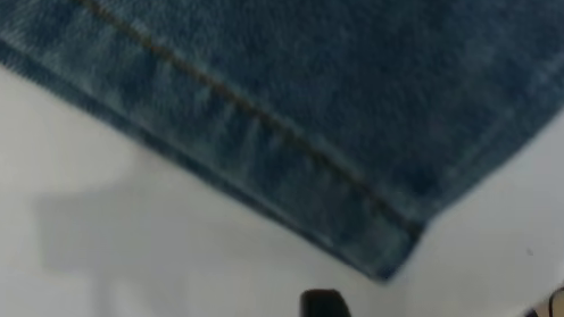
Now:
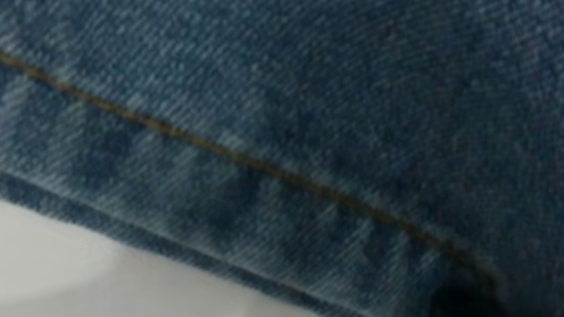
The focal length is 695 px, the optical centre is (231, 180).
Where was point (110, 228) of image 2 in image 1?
[156, 143]
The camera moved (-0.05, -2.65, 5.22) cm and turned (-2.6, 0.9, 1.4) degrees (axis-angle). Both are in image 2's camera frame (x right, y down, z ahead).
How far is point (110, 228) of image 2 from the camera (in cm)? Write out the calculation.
Same point in image 1: (156, 143)
Lens distortion: small
With the camera's turn undone = (156, 143) rotated by (2.6, -0.9, -1.4) degrees = (143, 113)
Parallax in y = 113 - 228 = -115 px
Pixels from centre = 113 - 180 = -67 px
Depth = (focal length × move down - pixels from centre × move ahead) / parallax = (695 × (-2.65) - (-67) × 5.22) / (-115) = (-1841.75 - (-349.74)) / (-115) = -1492.01 / (-115) = 13.0 cm
